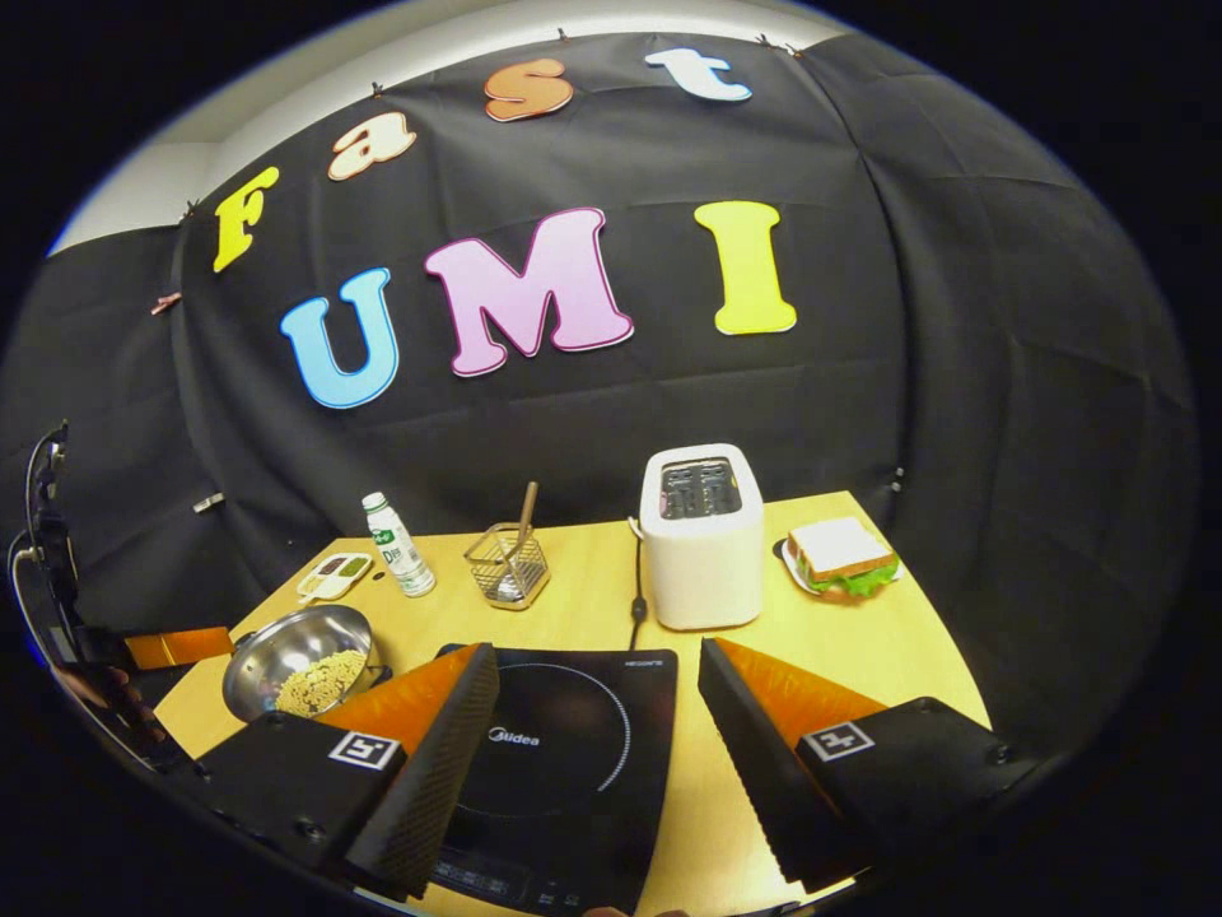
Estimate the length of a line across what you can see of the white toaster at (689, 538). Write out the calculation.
Real size: about 12.9 cm
Edges: (641, 543), (764, 532)
Apparent size = sqrt((764 - 641)^2 + (543 - 532)^2) = 123 px
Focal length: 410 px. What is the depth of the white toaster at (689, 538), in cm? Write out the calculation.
Depth = focal length * real size / apparent size = 410 * 12.9 / 123 = 43.0 cm
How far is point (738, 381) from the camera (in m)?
0.792
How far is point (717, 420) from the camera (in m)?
0.822
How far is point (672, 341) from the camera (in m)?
0.771
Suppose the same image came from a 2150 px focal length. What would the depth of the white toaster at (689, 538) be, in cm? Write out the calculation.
Depth = focal length * real size / apparent size = 2150 * 12.9 / 123 = 225.5 cm
